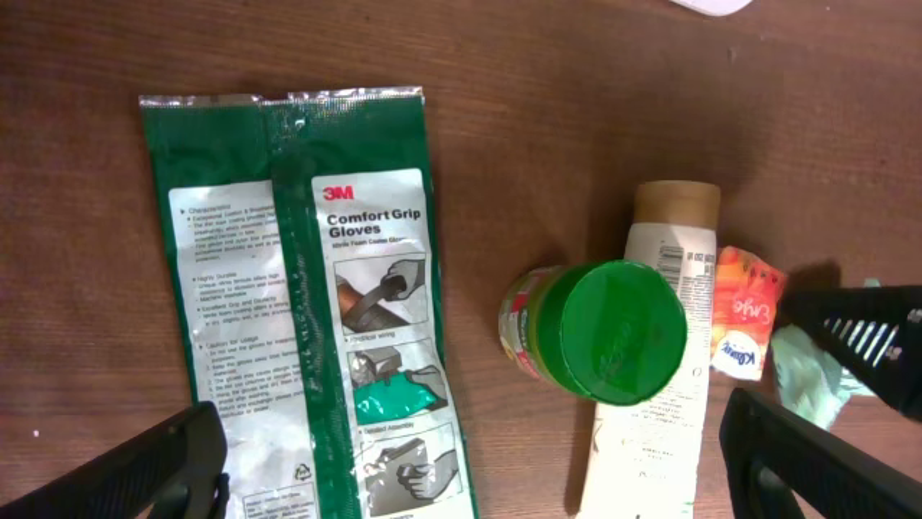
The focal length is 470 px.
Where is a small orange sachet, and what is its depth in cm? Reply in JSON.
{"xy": [751, 280], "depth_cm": 30.2}
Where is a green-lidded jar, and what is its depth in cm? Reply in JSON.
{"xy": [594, 329], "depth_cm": 20.7}
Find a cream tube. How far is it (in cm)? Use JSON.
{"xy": [641, 475], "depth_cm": 27.4}
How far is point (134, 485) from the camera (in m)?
0.07
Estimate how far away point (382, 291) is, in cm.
25.0
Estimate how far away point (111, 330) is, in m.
0.23
